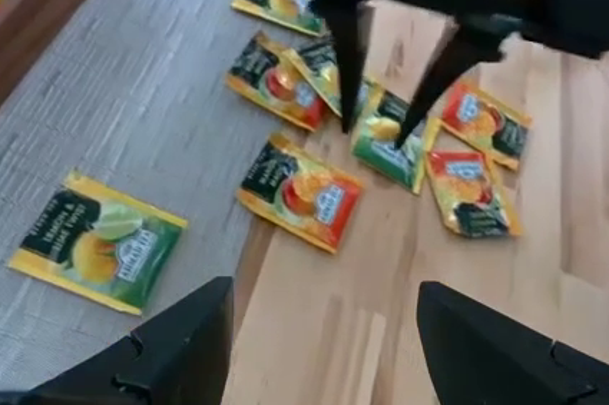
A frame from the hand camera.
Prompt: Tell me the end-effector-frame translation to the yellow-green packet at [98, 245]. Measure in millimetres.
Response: left 123 mm, then down 47 mm, then forward 148 mm

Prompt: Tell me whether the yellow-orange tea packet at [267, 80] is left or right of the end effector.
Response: left

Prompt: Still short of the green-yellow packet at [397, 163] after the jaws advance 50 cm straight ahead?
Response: no

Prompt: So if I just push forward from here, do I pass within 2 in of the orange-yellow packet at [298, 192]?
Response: yes

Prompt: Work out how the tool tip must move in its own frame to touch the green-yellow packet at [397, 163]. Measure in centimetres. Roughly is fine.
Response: right 7 cm, then down 2 cm, then forward 25 cm

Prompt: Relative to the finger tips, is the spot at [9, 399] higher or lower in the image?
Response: lower

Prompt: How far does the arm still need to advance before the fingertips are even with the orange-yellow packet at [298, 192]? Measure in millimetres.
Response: 210 mm

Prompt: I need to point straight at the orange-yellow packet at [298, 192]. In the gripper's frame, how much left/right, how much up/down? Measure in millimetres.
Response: left 8 mm, then down 34 mm

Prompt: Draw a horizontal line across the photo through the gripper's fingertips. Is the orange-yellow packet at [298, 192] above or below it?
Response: above

